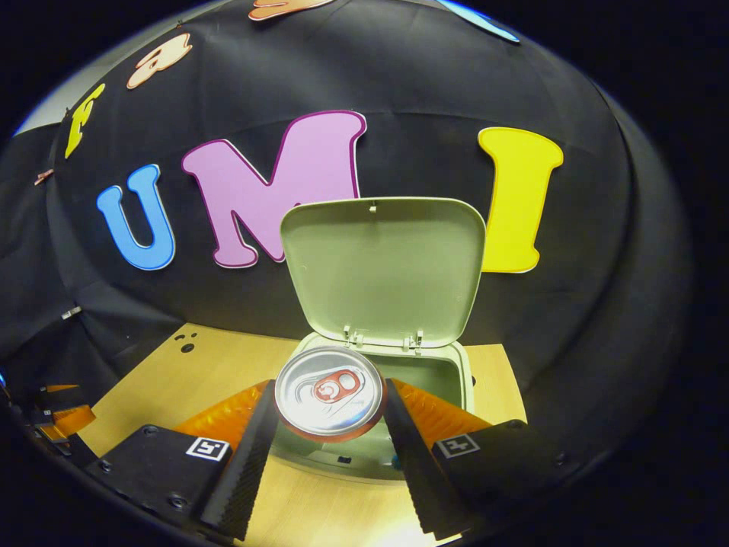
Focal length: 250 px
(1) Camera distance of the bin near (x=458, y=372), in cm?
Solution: 22.8 cm.
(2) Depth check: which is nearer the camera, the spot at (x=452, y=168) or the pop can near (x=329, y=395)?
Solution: The pop can near (x=329, y=395).
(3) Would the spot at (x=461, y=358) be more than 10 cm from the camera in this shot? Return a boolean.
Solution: True
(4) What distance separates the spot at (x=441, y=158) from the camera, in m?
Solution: 0.310 m.
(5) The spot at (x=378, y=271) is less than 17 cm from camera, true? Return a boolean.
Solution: False
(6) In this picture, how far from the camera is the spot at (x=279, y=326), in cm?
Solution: 61.7 cm.
